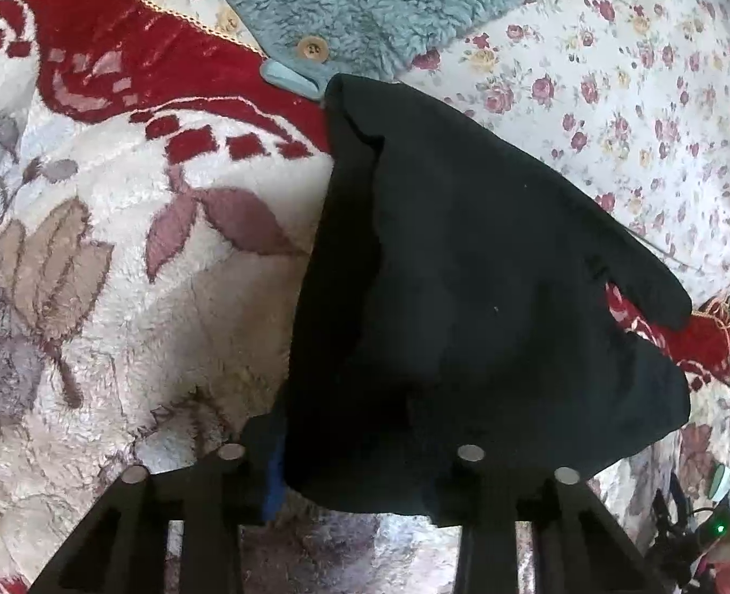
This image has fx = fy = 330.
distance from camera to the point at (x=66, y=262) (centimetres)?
The camera is separated from the point at (x=66, y=262) by 10.6 centimetres.
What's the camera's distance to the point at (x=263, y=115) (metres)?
The camera sees the point at (x=263, y=115) at a depth of 0.184 metres.
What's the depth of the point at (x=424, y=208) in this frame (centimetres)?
In this image, the depth of the point at (x=424, y=208) is roughly 17.1 centimetres.
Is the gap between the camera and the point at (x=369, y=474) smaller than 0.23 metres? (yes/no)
yes
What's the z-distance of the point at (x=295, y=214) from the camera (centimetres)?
The point at (x=295, y=214) lies at roughly 15.8 centimetres from the camera.
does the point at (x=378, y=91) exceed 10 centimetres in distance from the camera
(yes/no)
yes
